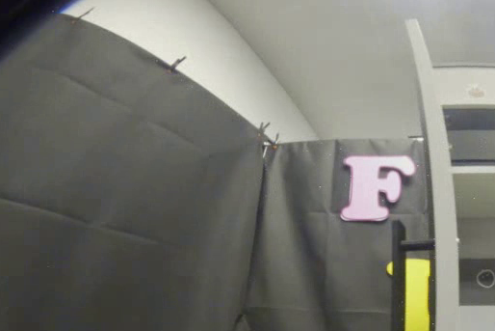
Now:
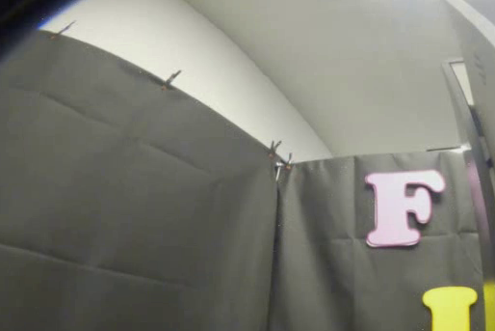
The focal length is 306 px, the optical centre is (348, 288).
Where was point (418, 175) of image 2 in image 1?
[391, 159]
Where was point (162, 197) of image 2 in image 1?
[162, 169]
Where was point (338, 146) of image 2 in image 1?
[323, 128]
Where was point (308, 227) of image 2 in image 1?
[289, 201]
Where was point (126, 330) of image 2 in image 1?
[125, 284]
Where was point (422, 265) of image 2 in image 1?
[388, 239]
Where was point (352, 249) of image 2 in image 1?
[327, 221]
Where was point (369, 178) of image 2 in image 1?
[347, 160]
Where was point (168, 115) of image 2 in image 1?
[171, 96]
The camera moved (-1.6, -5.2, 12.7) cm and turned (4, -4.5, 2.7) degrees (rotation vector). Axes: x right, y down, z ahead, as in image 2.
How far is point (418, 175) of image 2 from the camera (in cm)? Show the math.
Match in image 1: (391, 159)
Lens distortion: too large to triangulate
Depth by eye ≈ 111.3 cm
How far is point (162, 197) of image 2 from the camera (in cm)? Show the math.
Match in image 1: (162, 169)
Lens distortion: too large to triangulate
Depth by eye ≈ 71.9 cm
